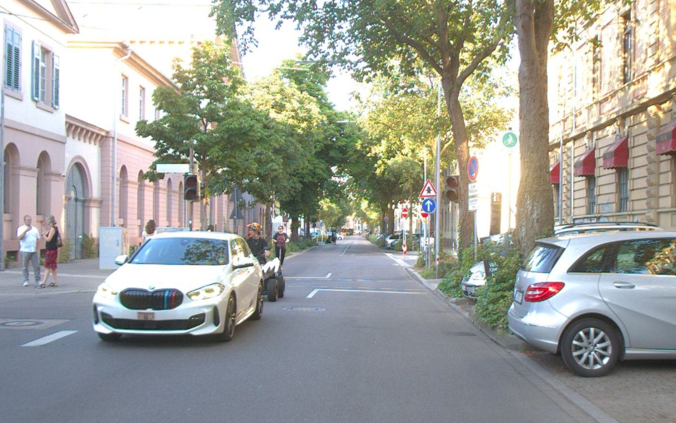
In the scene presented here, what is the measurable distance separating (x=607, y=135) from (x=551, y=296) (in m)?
20.1

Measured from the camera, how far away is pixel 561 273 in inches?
344

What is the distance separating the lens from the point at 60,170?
30512mm

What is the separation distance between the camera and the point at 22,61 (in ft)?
89.2

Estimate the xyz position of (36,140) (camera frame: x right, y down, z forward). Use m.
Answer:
(-10.50, -2.36, 28.32)

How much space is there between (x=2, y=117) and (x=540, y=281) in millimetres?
21537

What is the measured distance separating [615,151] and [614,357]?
17713 millimetres

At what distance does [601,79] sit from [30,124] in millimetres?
20141

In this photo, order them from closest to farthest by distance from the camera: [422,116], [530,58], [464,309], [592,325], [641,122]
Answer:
[592,325]
[530,58]
[464,309]
[641,122]
[422,116]

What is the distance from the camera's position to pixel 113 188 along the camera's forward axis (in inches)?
1458

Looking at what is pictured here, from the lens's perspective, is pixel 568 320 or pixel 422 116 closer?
pixel 568 320

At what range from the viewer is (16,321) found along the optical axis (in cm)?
1307

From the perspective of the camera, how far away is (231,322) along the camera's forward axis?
10926mm

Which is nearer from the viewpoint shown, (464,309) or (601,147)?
(464,309)

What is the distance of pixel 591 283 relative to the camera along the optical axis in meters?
8.65

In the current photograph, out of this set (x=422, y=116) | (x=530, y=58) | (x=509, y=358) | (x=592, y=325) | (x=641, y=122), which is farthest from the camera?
(x=422, y=116)

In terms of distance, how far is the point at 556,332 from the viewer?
28.4ft

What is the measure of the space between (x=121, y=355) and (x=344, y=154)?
5828 centimetres

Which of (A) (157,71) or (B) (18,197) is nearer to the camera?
(B) (18,197)

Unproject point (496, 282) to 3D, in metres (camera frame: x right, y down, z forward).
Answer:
(2.58, 1.10, 12.72)

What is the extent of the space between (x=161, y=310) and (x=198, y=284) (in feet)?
1.87

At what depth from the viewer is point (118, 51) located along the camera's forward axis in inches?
1459

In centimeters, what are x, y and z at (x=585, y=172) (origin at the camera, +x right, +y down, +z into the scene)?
(904, -137, 2844)
